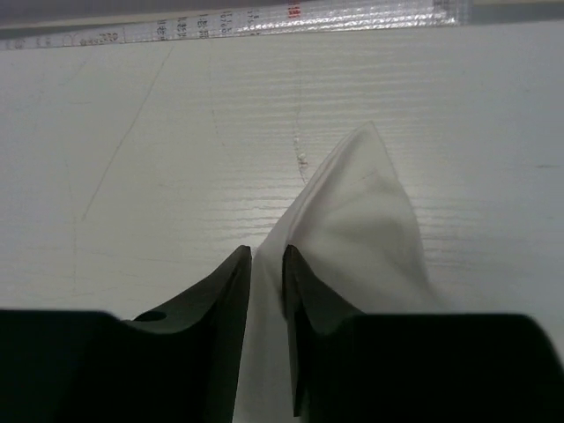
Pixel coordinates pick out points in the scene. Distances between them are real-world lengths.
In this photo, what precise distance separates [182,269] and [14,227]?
103mm

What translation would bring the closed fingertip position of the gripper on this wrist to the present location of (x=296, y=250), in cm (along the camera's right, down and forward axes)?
(1.2, -0.3, -0.8)

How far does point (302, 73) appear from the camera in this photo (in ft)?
0.551

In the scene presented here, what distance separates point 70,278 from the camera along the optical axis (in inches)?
7.01

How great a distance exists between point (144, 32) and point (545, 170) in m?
0.216

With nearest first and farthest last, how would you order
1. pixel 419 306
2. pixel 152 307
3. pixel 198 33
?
1. pixel 419 306
2. pixel 152 307
3. pixel 198 33

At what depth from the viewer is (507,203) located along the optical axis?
145mm

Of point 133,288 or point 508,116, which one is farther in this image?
point 133,288

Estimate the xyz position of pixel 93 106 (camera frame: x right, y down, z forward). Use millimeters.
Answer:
(-103, -61, 187)

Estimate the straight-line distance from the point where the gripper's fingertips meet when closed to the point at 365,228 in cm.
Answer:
4.4

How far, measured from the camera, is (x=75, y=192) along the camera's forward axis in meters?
0.183

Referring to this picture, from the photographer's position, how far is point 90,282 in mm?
176

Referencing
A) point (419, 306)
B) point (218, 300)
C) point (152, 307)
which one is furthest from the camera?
point (152, 307)

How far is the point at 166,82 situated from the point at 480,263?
0.175m

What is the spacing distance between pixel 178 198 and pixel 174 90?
0.190 feet

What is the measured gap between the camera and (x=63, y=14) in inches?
8.17

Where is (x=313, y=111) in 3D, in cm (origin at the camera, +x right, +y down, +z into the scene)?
(1.5, -5.0, 16.5)

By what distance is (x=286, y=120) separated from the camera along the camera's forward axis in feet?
0.546

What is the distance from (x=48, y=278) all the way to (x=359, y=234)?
0.162 metres

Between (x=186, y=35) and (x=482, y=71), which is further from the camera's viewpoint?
(x=186, y=35)

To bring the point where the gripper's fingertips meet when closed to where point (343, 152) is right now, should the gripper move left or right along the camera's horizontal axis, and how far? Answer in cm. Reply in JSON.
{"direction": "right", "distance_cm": 3.4}

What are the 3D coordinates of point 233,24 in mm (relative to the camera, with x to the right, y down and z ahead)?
(-27, -106, 189)

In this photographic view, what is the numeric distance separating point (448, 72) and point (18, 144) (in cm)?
22.9

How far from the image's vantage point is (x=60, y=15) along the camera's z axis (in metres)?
0.208

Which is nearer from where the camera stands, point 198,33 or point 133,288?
point 133,288

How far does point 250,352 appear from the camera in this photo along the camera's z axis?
15.7cm

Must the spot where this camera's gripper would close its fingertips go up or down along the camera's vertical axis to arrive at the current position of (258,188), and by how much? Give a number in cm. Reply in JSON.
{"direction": "up", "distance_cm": 3.0}
